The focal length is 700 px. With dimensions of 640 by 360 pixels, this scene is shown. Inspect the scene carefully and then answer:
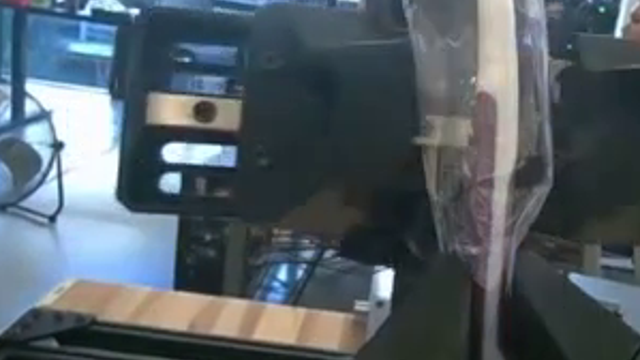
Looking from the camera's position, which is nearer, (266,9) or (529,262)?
(529,262)

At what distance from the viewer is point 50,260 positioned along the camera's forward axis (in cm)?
294.1

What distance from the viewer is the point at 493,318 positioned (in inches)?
3.56

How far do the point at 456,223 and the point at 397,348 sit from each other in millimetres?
31

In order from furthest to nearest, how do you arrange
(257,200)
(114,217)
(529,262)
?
(114,217), (257,200), (529,262)

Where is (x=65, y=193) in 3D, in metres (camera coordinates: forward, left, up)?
(3.603, 1.215, -0.063)

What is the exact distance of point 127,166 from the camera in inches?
7.89

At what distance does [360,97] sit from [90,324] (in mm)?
587

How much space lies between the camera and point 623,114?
19.1 cm

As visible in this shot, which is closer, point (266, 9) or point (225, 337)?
point (266, 9)

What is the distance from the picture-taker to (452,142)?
3.97 inches

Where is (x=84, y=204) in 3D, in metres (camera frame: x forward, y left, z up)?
(3.504, 1.094, -0.112)

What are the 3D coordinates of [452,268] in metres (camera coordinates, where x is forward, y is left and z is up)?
(0.096, -0.019, -0.012)

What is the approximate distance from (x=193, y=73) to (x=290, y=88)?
3.6cm

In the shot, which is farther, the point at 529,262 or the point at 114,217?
the point at 114,217

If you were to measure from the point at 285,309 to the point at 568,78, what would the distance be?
62.9 centimetres

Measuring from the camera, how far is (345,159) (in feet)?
0.589

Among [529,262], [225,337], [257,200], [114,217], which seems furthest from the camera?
[114,217]

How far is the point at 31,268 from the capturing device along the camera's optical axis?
2.846 m

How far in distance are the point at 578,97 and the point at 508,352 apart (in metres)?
0.115

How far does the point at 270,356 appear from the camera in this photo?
2.203ft

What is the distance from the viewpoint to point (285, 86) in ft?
0.602

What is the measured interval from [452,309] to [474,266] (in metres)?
0.015
